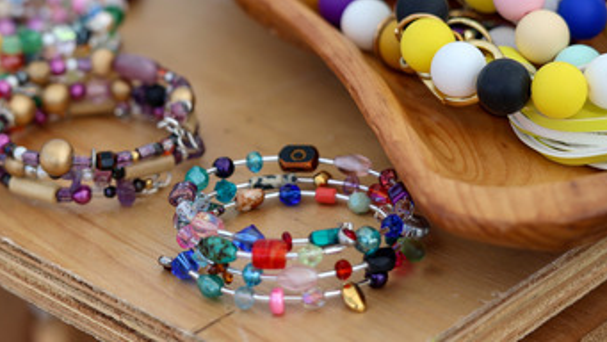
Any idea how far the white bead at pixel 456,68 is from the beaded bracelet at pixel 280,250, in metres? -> 0.067 metres
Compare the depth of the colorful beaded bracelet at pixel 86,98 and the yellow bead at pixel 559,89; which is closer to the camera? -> The yellow bead
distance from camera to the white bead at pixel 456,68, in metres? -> 0.452 metres
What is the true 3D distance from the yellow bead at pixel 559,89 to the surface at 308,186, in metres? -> 0.080 metres
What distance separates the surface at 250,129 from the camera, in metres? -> 0.513 metres
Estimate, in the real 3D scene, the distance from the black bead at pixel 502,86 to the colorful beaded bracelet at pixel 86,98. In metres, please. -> 0.150 metres
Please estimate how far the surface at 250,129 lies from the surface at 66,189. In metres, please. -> 0.063 metres
